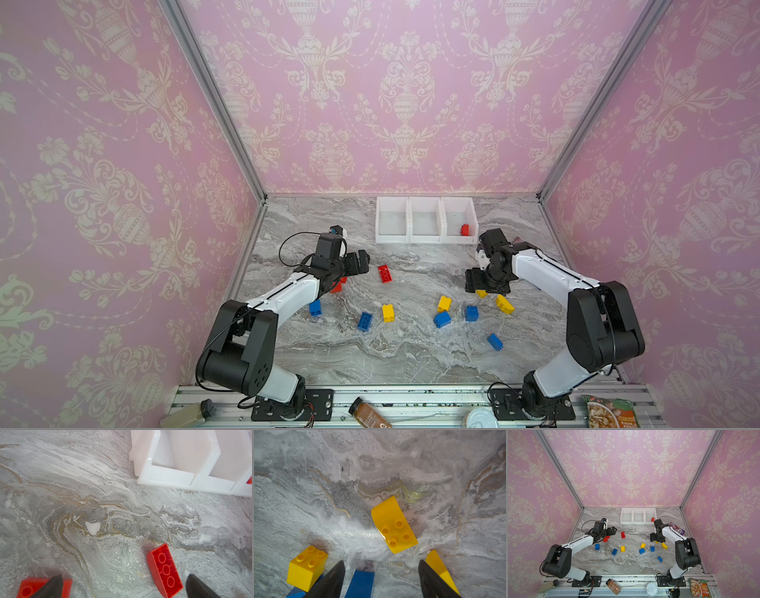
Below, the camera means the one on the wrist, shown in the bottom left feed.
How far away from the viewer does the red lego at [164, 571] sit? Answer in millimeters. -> 190 mm
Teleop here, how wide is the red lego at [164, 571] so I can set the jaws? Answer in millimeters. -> 38 mm
